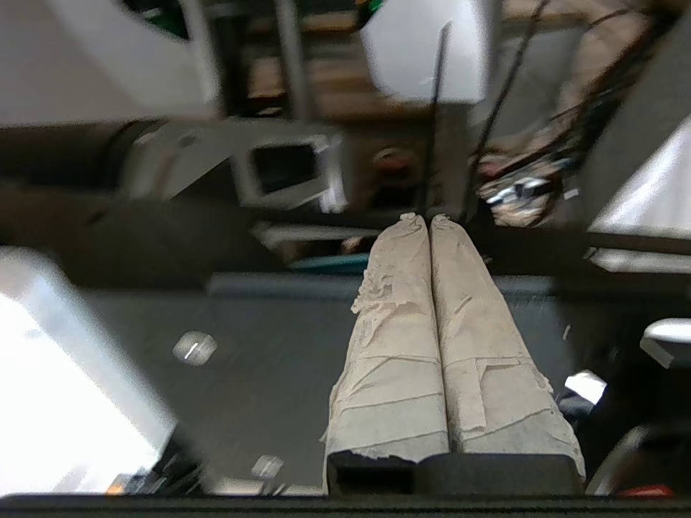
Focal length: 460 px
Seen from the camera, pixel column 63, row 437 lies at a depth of 20.2 centimetres.
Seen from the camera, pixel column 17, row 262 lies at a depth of 16.2 centimetres.
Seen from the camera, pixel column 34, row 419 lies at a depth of 18.9 centimetres.
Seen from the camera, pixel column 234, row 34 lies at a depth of 59.4 centimetres.
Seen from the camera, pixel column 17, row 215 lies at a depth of 17.6 centimetres.
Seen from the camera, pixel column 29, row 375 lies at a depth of 18.1 centimetres.
